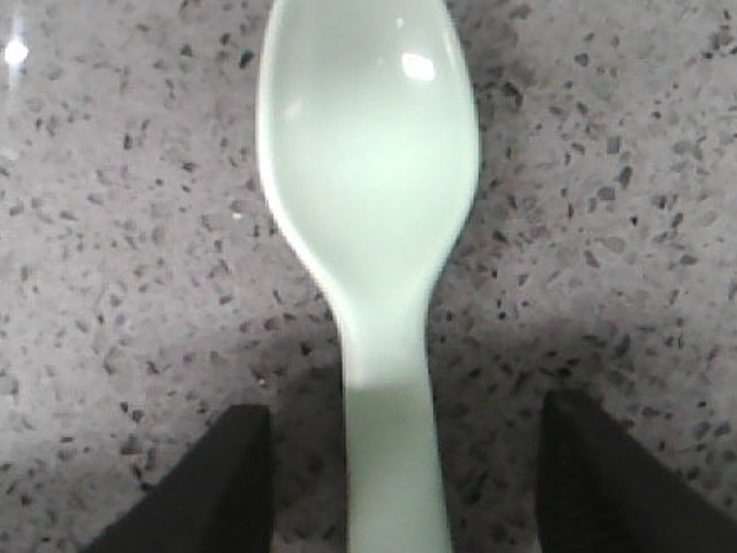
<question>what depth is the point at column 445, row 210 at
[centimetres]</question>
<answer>roughly 12.5 cm</answer>
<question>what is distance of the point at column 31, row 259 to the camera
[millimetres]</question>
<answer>roughly 145 mm</answer>
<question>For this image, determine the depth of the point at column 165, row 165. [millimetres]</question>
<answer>roughly 143 mm</answer>
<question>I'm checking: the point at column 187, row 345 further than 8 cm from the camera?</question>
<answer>yes</answer>
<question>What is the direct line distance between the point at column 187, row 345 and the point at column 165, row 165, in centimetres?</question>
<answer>roughly 3.1 cm</answer>
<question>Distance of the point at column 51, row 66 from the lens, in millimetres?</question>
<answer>roughly 146 mm</answer>
